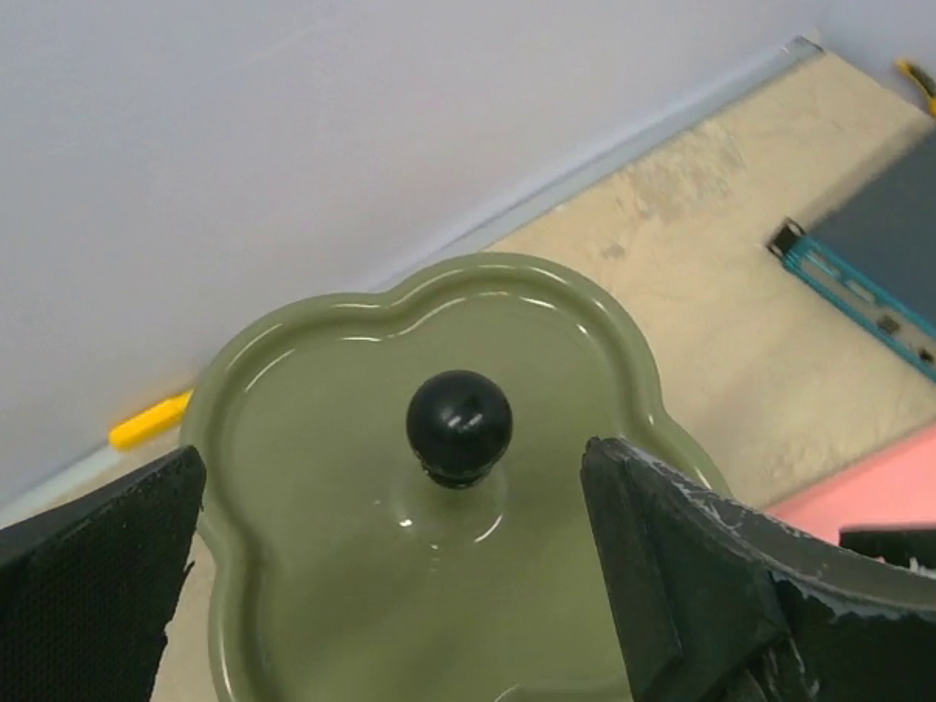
Operator: Figure out the distance from the fingertips to the yellow clip near (136, 429). Measure in cm. A rough figure will do. Don't use digits.
Robot: forty-three centimetres
